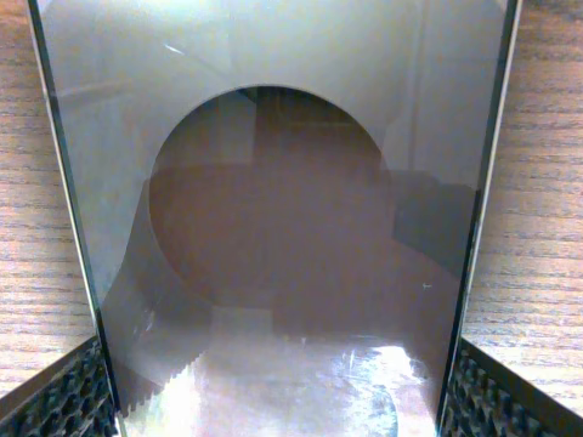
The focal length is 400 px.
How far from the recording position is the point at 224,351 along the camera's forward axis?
8.8 cm

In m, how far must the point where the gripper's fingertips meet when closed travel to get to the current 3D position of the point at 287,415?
0.013

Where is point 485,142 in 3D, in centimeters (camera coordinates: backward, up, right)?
(-7.4, 1.4, 3.7)

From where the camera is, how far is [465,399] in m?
0.080

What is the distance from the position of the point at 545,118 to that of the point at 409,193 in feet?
0.099

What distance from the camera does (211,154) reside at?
0.074 meters

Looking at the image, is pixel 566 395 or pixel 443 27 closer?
pixel 443 27

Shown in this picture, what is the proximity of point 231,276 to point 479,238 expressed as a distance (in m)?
0.054

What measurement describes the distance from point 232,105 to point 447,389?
2.99 inches

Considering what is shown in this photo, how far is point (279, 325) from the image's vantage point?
0.282ft

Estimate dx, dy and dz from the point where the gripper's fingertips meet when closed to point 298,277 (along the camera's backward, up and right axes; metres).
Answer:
(0.013, 0.022, 0.003)

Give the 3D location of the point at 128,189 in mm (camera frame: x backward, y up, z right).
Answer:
(-76, 6, -32)

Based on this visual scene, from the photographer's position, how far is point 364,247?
3.15 inches

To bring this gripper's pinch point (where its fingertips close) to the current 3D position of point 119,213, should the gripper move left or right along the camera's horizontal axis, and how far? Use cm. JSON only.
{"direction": "left", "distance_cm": 3.3}

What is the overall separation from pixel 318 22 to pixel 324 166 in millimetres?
25

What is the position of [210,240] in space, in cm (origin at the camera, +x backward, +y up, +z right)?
(-8.0, -0.5, -1.6)

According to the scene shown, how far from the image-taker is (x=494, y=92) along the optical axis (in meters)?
0.071

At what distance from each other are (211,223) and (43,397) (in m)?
0.042

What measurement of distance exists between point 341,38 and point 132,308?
0.223ft

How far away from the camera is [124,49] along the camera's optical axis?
67 mm

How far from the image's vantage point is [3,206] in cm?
8.4

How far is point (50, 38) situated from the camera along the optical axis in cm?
6.6

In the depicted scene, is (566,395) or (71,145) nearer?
(71,145)
